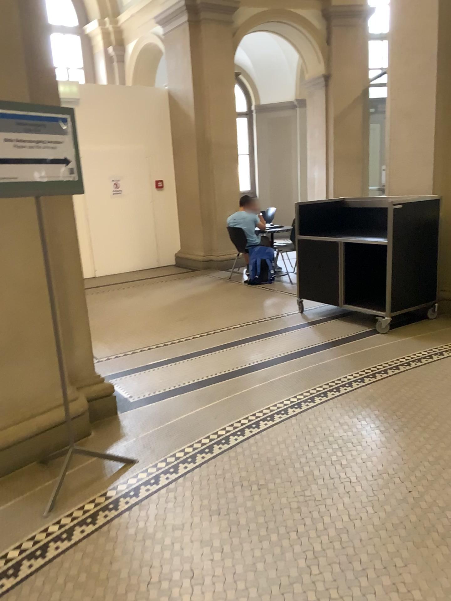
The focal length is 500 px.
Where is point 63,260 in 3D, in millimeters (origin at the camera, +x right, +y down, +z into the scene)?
(-975, -228, 2994)

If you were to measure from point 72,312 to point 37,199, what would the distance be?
0.74 meters

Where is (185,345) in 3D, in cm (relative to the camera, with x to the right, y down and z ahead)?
(-38, 43, 462)

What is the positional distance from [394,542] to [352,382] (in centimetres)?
162

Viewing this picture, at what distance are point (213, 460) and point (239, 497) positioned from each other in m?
0.35

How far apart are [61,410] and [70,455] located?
26 cm

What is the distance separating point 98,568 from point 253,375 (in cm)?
204

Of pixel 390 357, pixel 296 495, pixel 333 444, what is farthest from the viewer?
pixel 390 357

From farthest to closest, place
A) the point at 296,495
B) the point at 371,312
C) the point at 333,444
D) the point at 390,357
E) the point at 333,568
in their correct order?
1. the point at 371,312
2. the point at 390,357
3. the point at 333,444
4. the point at 296,495
5. the point at 333,568

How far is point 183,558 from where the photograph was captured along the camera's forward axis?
1.95 m

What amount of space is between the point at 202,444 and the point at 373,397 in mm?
1216

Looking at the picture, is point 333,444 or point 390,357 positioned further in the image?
point 390,357

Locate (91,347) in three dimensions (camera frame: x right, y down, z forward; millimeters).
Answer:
(-1226, 444, 4551)

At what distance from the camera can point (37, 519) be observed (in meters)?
2.24

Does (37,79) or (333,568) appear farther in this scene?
(37,79)

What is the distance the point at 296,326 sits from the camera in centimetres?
495

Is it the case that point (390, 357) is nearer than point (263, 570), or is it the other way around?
point (263, 570)

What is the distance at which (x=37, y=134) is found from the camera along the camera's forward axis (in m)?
2.24

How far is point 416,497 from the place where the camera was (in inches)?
88.2

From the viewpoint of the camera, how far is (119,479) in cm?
251

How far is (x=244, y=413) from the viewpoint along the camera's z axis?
3.16 m

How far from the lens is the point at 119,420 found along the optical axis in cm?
316

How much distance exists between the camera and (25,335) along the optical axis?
2727 millimetres
